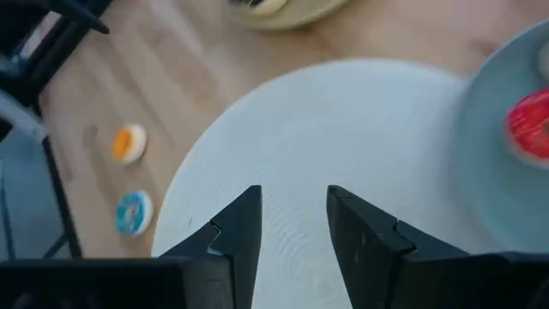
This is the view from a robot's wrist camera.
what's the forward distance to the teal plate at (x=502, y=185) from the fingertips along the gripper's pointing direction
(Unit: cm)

Looking down the gripper's axis, the fingertips are behind the teal plate at (x=502, y=185) by 7 centimetres.

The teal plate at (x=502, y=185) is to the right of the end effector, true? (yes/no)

yes

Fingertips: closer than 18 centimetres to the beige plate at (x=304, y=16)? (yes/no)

no

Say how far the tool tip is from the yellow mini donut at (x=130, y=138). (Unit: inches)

Straight-line range from the fingertips to the yellow mini donut at (x=130, y=138): 12 inches.

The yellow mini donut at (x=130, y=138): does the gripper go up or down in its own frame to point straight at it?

For pointing at the yellow mini donut at (x=130, y=138), the required vertical shift in the gripper frame is down.

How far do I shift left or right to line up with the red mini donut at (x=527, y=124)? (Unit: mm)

The lateral move that lines the hand up with the red mini donut at (x=527, y=124) is 145 millimetres right.

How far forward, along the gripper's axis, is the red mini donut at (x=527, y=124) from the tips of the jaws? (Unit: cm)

Along where the gripper points, the separation between its tips and the red mini donut at (x=527, y=124) is 7 centimetres.

